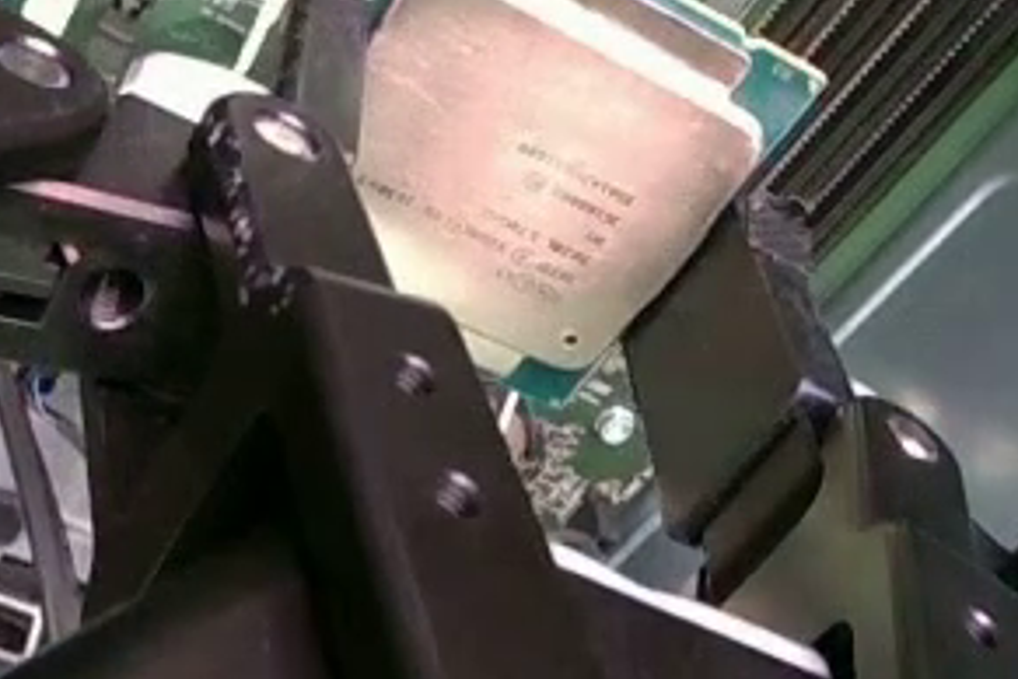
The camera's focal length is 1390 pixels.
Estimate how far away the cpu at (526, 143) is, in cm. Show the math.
Physical size: about 4.2 cm
Opposite edges: (366, 49), (698, 244)
Apparent size = sqrt((698 - 366)^2 + (244 - 49)^2) = 385 px
Distance = focal length * physical size / apparent size = 1390 * 4.2 / 385 = 15.2 cm
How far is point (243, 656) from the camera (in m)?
0.071
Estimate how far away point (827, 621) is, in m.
0.102
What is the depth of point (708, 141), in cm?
14.5
